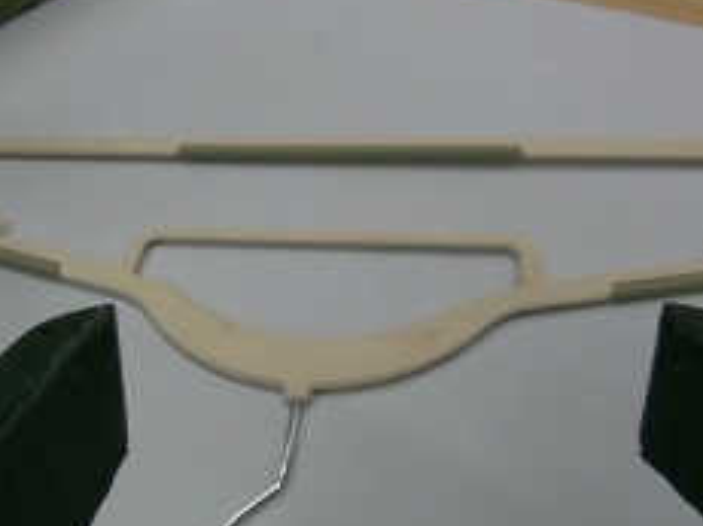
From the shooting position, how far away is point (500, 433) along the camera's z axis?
0.643 ft

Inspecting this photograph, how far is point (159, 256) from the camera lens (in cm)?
25.7

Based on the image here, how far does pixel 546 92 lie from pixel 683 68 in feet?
0.219

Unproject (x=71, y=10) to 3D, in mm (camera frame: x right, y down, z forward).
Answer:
(-176, -158, 415)

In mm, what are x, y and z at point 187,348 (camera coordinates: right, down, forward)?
(-56, 29, 221)

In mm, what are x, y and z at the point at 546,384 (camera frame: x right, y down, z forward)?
(61, 38, 207)

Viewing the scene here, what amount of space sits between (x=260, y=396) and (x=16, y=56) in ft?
0.934

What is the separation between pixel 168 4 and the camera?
0.410 m

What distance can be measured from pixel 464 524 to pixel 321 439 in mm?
48

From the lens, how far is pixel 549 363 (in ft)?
0.697

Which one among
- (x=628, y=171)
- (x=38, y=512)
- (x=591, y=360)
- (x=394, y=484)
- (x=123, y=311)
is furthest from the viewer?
(x=628, y=171)

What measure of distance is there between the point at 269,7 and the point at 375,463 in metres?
0.300

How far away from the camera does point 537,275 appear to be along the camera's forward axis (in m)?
0.236

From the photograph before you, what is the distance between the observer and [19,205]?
0.285 metres

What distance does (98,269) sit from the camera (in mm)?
250

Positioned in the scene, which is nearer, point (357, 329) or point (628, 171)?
point (357, 329)

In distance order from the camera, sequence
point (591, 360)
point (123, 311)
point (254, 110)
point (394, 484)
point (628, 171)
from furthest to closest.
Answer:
point (254, 110) > point (628, 171) > point (123, 311) > point (591, 360) > point (394, 484)

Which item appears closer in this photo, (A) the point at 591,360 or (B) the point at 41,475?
(B) the point at 41,475

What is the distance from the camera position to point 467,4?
381 millimetres

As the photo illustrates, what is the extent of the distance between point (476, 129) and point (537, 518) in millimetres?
178

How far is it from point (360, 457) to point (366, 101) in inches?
7.33

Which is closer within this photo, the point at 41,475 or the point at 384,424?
the point at 41,475

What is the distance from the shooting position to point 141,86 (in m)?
0.347
